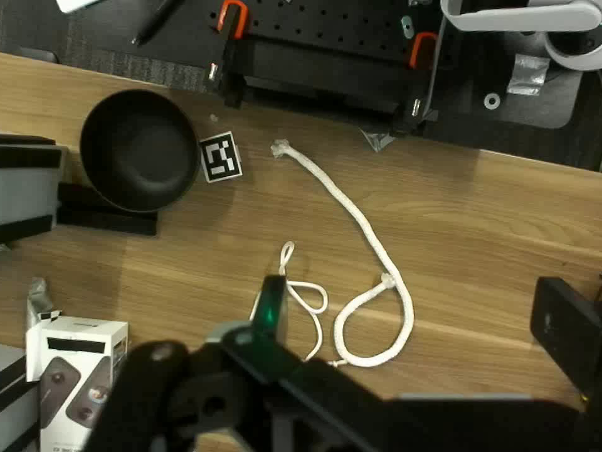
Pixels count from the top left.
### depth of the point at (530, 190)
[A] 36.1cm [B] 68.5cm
B

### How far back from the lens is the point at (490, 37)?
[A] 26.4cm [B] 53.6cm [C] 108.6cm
B

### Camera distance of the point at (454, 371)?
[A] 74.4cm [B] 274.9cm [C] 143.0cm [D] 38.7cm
A

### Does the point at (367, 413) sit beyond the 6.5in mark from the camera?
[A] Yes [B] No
B

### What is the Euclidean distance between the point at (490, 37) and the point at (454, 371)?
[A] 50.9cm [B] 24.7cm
A

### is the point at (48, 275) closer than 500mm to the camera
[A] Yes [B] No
B

